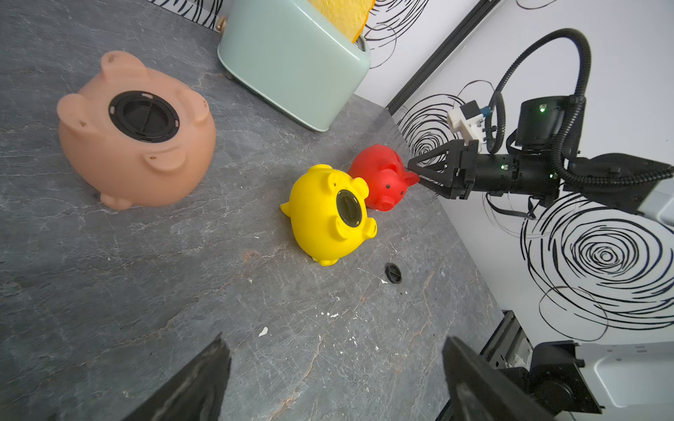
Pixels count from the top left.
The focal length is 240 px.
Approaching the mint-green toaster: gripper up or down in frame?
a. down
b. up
b
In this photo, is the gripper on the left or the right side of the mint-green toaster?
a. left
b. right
b
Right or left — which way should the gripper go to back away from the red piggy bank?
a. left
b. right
a
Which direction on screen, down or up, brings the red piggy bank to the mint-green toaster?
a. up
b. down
a
